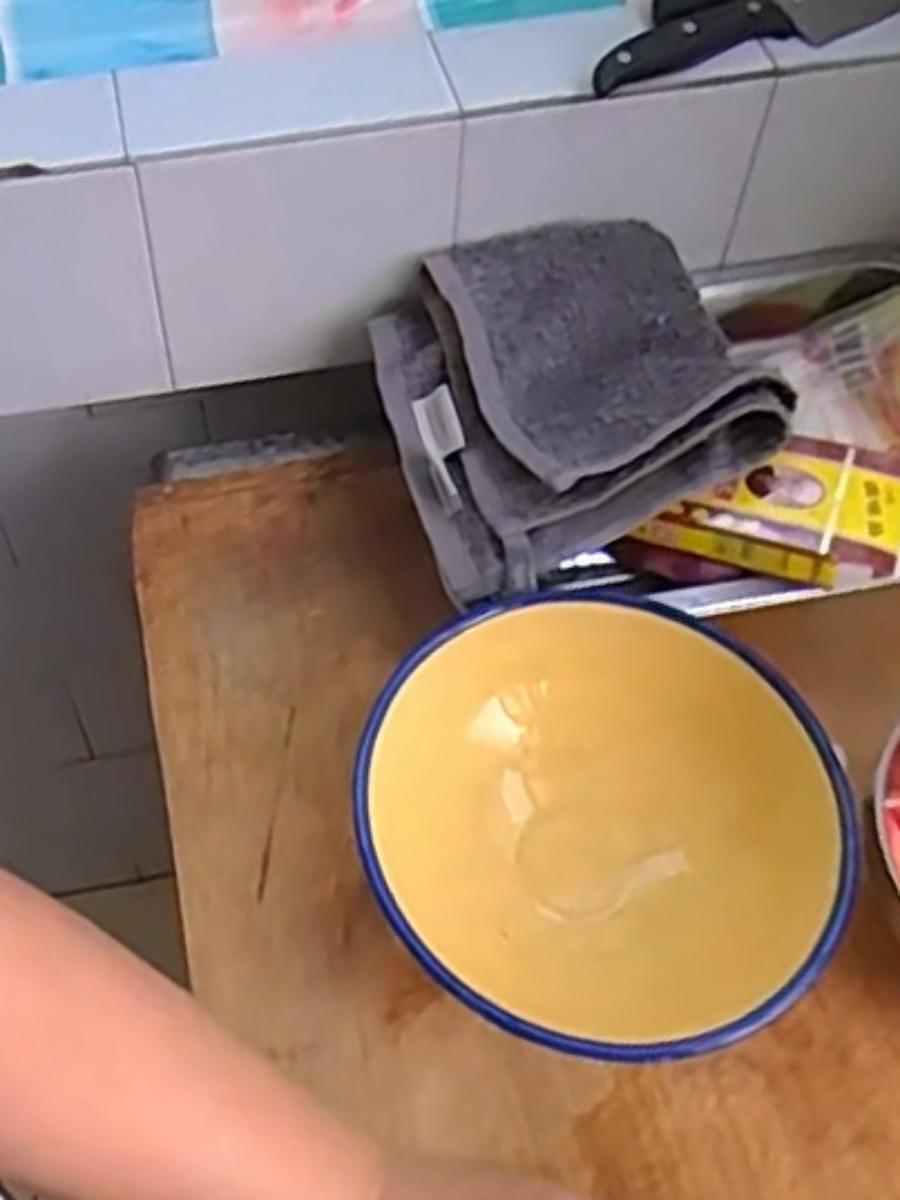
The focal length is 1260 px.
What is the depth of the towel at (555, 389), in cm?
57.6
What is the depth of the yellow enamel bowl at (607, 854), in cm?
48.4
